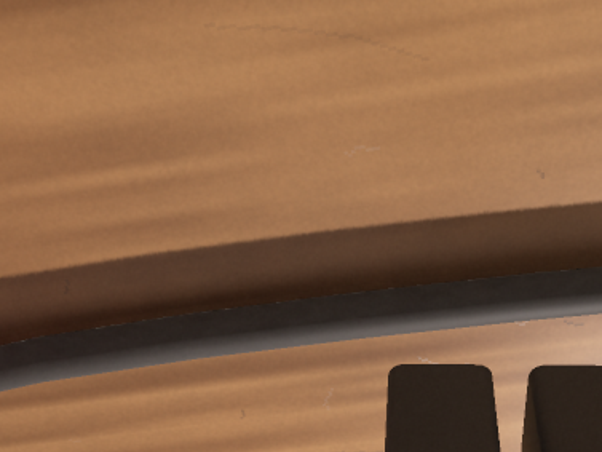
the depth at the surface at (508, 87)? Measure in inches.
Answer:
About 4.0 inches
how far away is the surface at (384, 103) from the surface at (467, 339)
Measure in inches.
Answer:
About 1.4 inches
Assess if the surface at (384, 103) is at a larger distance from the camera than the surface at (190, 424).
Answer:
No
What's the camera depth reading for the surface at (53, 221)? Measure in inches.
Answer:
About 4.6 inches
the depth at the surface at (15, 112)? Measure in inches.
Answer:
About 4.4 inches
Where along the depth axis is the surface at (524, 353), counting from the camera? Measure in inches.
Answer:
About 4.8 inches
Quick one: depth of the surface at (467, 339)? Measure in inches.
Answer:
About 4.8 inches
